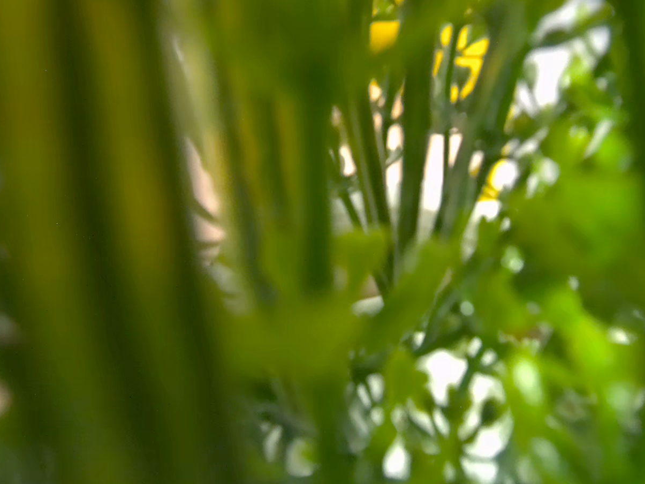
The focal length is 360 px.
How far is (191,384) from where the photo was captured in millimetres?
46

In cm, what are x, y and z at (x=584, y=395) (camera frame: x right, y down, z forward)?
(4.1, 2.2, 5.2)

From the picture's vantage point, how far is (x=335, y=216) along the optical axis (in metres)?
0.051

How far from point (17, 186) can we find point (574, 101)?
8.5 centimetres

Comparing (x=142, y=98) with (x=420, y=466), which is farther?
(x=420, y=466)

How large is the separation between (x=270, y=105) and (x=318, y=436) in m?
0.050

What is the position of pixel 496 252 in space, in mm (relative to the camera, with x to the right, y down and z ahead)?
(30, 2, 59)

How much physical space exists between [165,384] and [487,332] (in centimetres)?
5.0

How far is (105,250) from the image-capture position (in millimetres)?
42

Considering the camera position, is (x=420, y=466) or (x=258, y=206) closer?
(x=258, y=206)

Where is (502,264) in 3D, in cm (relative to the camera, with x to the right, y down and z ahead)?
(3.2, 0.4, 6.0)

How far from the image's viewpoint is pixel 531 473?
0.056 meters

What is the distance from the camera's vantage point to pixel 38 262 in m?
0.042

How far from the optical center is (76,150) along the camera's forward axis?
4.1 centimetres

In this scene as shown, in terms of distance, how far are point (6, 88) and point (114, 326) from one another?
2.5 centimetres

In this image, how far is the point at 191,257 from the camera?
0.146ft

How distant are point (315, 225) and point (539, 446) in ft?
0.161

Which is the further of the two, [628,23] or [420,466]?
[420,466]

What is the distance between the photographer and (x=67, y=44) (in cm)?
4.0

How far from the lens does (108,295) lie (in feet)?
0.140

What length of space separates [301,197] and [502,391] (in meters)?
0.046
